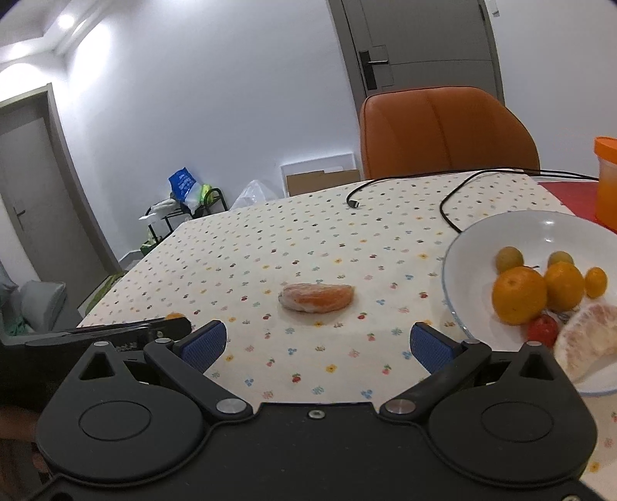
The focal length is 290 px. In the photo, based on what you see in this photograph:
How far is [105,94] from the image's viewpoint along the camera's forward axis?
1.580 m

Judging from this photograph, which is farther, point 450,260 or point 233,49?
point 233,49

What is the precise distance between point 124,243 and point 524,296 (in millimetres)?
3004

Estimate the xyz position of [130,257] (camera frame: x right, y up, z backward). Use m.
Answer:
(-1.845, -0.027, -2.426)

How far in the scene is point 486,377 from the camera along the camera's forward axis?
7.4 cm

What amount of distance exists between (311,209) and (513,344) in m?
0.360

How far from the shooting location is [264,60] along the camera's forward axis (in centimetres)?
138.7

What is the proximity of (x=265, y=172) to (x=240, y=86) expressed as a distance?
0.585 m

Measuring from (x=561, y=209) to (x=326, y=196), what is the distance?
14.82 inches

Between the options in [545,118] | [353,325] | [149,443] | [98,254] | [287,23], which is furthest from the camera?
[98,254]

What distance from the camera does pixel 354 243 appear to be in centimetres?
33.4

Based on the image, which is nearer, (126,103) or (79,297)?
(126,103)

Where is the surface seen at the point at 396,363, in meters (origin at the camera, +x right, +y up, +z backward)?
(0.055, -0.075, -0.184)

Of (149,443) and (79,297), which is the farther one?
(79,297)

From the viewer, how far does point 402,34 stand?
1.169 m

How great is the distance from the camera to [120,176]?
1.977 m

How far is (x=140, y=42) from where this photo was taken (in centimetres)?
134.0

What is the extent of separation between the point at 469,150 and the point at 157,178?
2112 millimetres

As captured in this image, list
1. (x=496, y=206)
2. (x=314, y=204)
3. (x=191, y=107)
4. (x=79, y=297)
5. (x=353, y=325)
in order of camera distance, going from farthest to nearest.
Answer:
(x=79, y=297) > (x=191, y=107) > (x=314, y=204) > (x=496, y=206) > (x=353, y=325)

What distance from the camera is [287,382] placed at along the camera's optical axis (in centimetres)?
19.2

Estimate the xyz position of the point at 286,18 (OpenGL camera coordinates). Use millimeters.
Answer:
(-172, 1346, -1221)

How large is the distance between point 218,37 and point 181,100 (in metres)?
0.496

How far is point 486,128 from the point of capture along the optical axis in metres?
0.559
